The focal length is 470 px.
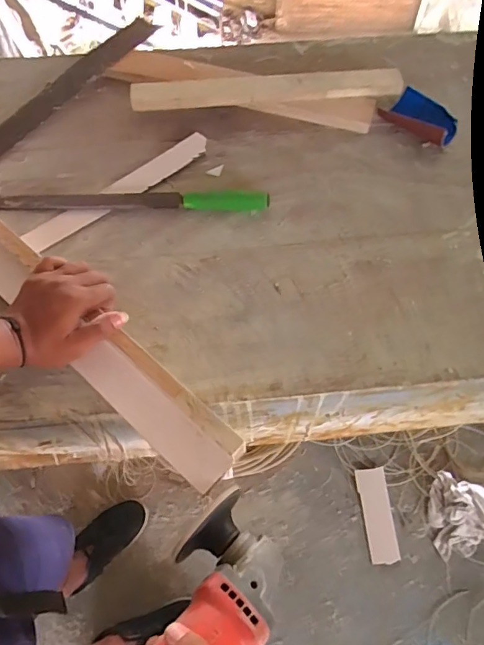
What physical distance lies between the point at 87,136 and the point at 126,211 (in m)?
0.152

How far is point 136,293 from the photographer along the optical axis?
0.555 metres

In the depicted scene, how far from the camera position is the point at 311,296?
1.832 feet

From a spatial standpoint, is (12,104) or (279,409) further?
(12,104)

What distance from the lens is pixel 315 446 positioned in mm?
1282

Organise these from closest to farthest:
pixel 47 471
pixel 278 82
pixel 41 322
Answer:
pixel 41 322
pixel 278 82
pixel 47 471

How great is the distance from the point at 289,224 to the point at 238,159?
13.5 cm

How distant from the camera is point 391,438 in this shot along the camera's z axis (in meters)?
1.294

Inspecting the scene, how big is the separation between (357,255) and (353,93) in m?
0.271

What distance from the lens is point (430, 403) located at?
56.4 cm

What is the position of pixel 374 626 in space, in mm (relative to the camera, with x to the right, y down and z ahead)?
(302, 694, 1079)

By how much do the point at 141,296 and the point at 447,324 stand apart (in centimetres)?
35.4

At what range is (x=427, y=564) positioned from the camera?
3.769 ft

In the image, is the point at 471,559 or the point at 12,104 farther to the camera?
the point at 471,559

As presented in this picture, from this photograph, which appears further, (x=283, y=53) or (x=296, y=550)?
(x=296, y=550)

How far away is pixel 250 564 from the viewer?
0.402 m

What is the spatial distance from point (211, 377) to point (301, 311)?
13.0cm

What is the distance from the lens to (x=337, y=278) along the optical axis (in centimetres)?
56.7

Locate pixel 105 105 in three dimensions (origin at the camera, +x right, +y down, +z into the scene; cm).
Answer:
(-20.2, -32.2, 70.2)

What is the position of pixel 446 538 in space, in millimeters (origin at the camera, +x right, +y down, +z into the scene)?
(508, 535, 1175)

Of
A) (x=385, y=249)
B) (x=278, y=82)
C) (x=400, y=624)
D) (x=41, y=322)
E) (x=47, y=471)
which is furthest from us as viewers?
(x=47, y=471)

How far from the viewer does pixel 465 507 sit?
3.826ft

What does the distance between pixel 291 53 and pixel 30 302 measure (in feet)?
1.952
